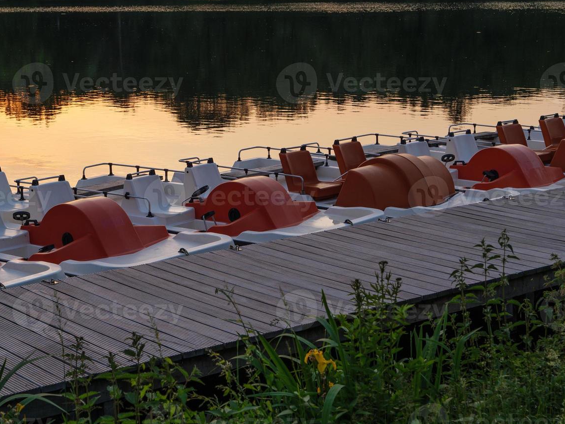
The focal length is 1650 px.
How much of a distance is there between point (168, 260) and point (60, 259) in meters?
1.92

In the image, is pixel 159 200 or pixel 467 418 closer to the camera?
pixel 467 418

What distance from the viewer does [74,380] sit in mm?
5867

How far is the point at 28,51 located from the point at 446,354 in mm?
50025

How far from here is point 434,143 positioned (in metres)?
23.6

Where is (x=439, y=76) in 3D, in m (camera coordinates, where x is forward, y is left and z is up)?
(47.63, -4.53, 3.91)

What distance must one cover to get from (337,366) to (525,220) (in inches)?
286

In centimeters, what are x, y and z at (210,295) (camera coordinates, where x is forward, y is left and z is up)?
(986, 43, -50)

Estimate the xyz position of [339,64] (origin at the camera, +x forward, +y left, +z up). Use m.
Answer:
(51.39, -1.76, 4.58)

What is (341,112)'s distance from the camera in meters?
37.8

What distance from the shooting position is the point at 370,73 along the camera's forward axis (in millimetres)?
48243

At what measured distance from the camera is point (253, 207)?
14630 mm

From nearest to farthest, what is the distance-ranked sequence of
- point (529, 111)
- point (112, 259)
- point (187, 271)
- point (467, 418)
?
1. point (467, 418)
2. point (187, 271)
3. point (112, 259)
4. point (529, 111)

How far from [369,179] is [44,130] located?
767 inches

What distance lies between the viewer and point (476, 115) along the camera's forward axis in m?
36.7

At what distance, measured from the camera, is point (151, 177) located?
16572 millimetres

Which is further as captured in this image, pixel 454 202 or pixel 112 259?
pixel 454 202

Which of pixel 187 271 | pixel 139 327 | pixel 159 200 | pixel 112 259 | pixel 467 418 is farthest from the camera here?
pixel 159 200

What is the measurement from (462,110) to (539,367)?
32.0 metres

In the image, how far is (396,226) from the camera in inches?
526

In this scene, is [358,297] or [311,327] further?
[311,327]

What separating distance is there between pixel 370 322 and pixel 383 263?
0.25 meters

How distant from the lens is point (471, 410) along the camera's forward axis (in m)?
6.13
